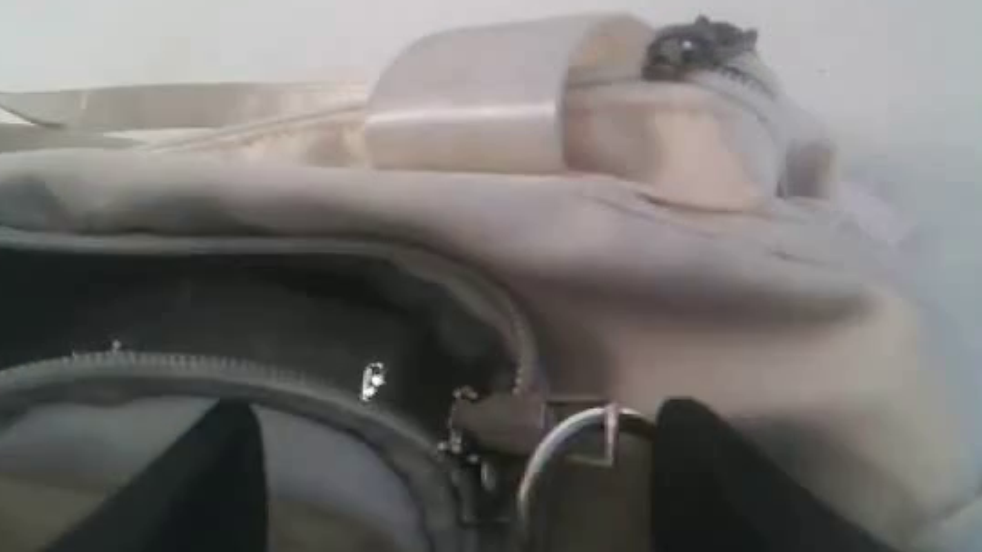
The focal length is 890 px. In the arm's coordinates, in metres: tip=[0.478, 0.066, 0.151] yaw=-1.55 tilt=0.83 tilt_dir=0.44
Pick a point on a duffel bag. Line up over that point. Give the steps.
Duffel bag: pixel (705, 289)
Going straight down, the gripper lands at: (658, 543)
Gap right in the picture ≈ 0.034 m
Gap up in the picture ≈ 0.025 m
Picture right, in the arm's axes = (cos(yaw), sin(yaw)) = (cos(-1.55), sin(-1.55)) = (0.021, -1.000)
Picture up, in the arm's axes = (-sin(yaw), cos(yaw)) = (1.000, 0.021)
Move = gap right × picture right + gap up × picture up = 0.034 × (0.021, -1.000) + 0.025 × (1.000, 0.021) = (0.026, -0.033) m
Goal = tip + move = (0.478, 0.066) + (0.026, -0.033) = (0.504, 0.033) m
Distance to move = √(0.026² + (-0.033)²) = 0.042 m
Lined up before moving (within 0.02 m)? 0.042 ≥ 0.02, so no
